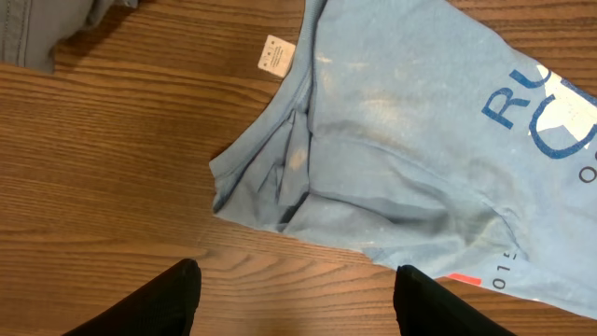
In this photo, the way the small white tag located at (276, 55) must go, left or right, to reach the fabric located at (411, 159) is right.
Vertical direction in the photo, the small white tag located at (276, 55) to the fabric located at (411, 159): down.
